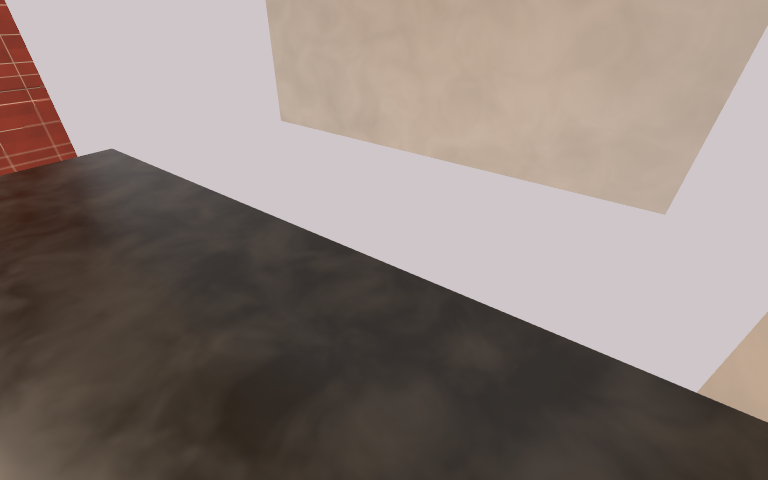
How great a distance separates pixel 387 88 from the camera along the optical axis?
10.056 feet

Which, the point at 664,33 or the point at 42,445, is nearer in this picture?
the point at 42,445

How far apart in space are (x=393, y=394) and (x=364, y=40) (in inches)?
130.72

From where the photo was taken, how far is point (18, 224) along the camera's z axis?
291mm

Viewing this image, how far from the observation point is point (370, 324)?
21.1cm

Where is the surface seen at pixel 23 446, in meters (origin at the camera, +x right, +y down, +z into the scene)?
(-0.152, 0.087, 0.148)

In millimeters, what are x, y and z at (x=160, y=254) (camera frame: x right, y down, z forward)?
(-167, 11, 263)

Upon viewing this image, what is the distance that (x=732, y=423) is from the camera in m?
0.167

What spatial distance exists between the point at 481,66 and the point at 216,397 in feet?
9.402

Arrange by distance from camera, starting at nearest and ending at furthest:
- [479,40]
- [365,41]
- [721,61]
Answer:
[721,61], [479,40], [365,41]

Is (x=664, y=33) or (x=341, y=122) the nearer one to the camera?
(x=664, y=33)

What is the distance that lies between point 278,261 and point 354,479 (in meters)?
0.157

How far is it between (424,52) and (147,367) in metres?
3.024

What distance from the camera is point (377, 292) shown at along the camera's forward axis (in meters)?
0.235

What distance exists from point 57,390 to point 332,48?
138.86 inches

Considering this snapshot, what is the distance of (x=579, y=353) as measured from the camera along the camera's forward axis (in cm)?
19.8

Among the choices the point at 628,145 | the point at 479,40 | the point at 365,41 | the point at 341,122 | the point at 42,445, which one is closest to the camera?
the point at 42,445

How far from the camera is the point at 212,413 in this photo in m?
0.163

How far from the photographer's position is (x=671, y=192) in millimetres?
2291

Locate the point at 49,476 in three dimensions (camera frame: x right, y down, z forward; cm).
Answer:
(-13.3, 9.4, 14.0)

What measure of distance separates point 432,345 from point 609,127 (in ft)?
8.827

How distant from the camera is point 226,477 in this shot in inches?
5.56
